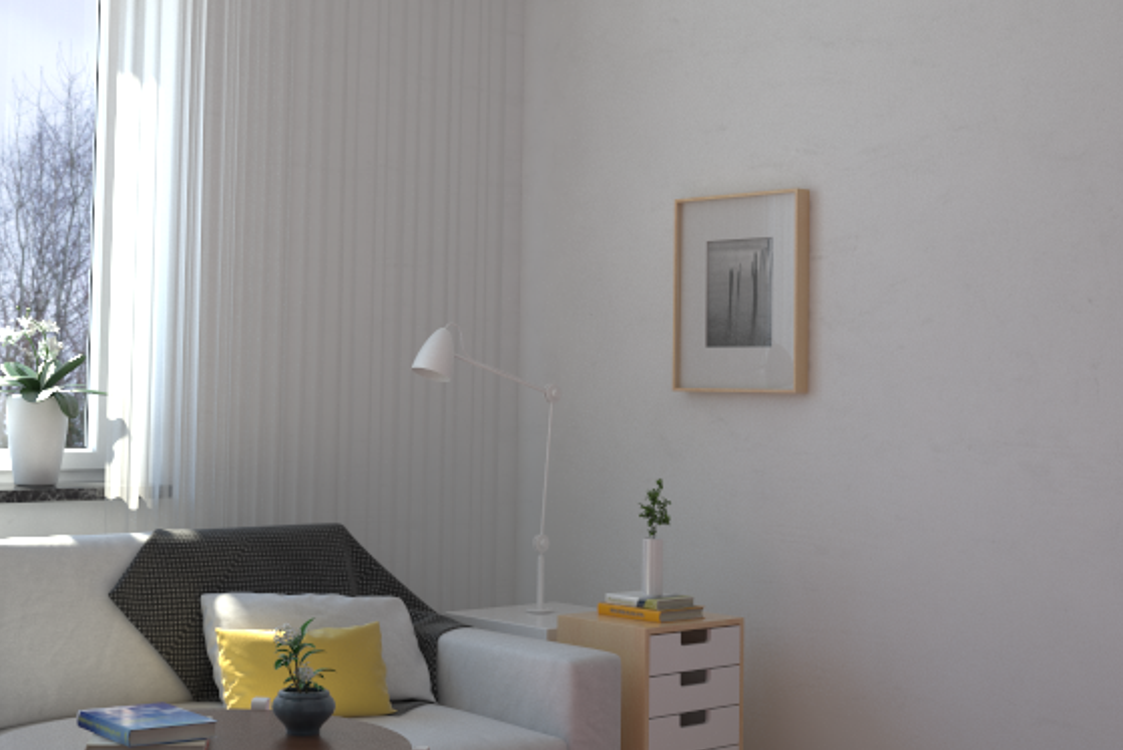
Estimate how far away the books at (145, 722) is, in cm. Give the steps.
Opposite edges: (84, 730), (214, 718)
True size ≈ 18.5 cm
Apparent size = √((214 − 84)² + (730 − 718)²) = 131 px
Focal length ≈ 1780 px
Depth = focal length × true size / apparent size = 1780 × 18.5 / 131 = 251.4 cm
